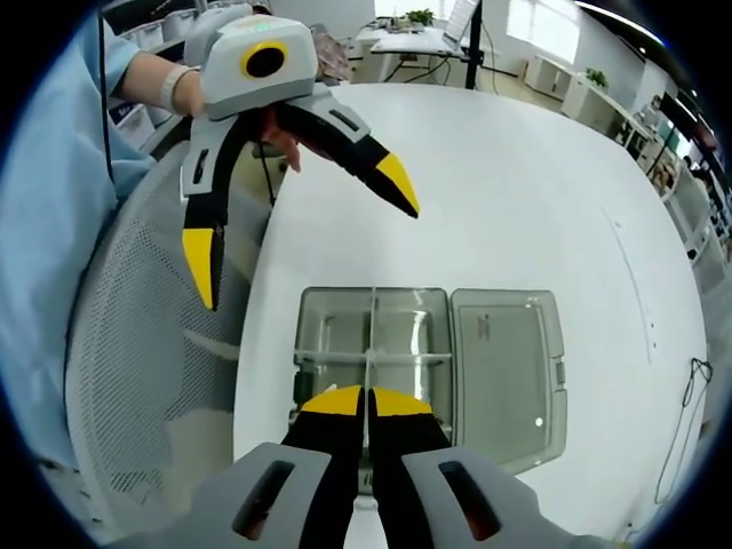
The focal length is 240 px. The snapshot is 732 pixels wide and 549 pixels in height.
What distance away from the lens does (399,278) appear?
240 millimetres

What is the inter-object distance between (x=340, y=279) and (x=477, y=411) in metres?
0.18

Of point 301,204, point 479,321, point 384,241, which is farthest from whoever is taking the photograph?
point 301,204

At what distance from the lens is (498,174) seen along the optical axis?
0.996ft

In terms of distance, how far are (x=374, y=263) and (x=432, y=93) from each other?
0.52 m

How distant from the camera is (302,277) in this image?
0.816ft

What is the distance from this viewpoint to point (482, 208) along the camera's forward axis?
0.27 m

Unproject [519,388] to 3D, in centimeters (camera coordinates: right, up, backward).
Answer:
(13.0, -9.2, -16.0)

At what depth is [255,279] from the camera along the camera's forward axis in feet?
0.83

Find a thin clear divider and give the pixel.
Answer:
(368,373)

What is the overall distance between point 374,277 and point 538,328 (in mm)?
170

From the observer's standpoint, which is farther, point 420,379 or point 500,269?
point 500,269

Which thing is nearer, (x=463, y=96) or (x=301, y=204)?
(x=301, y=204)

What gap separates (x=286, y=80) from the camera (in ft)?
0.35

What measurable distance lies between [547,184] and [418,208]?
0.31 m

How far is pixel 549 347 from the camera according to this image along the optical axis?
6.71 inches

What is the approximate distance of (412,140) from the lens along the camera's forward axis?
34.9 centimetres

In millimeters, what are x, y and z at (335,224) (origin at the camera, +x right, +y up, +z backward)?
(-36, 64, -276)
